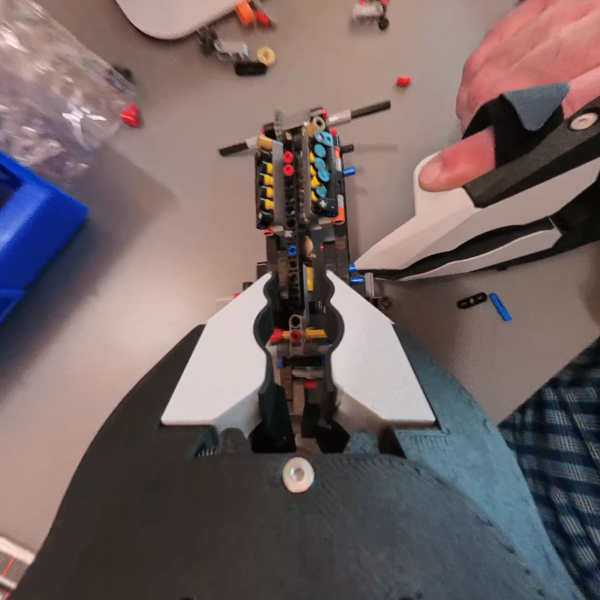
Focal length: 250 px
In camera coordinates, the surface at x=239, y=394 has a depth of 6.9 centimeters.
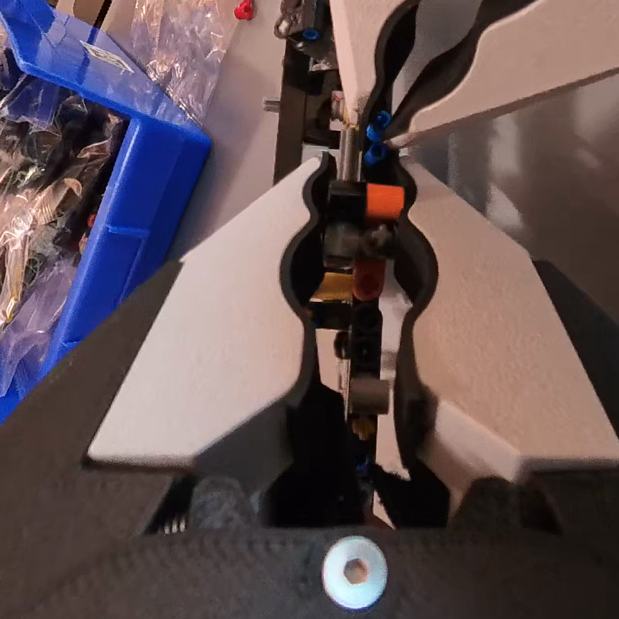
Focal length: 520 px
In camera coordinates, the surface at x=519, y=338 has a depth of 7.8 centimeters.
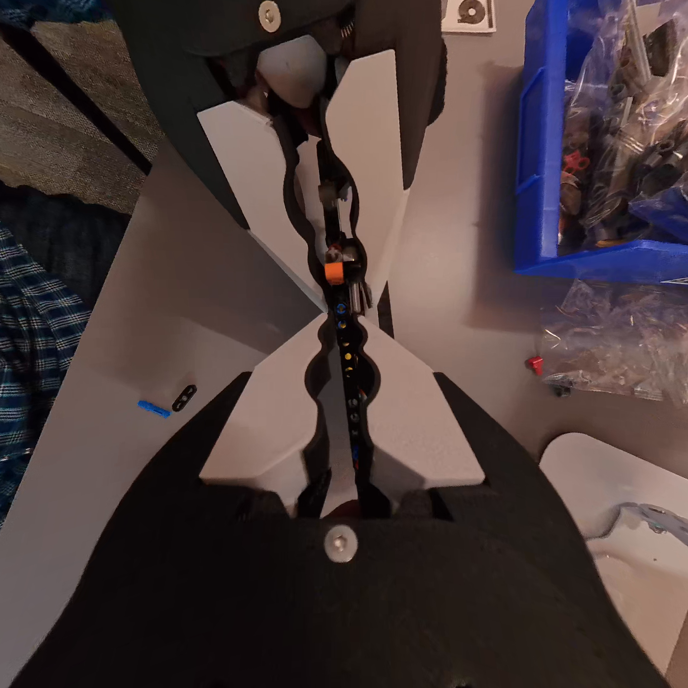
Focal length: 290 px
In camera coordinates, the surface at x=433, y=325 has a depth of 24.4 centimeters.
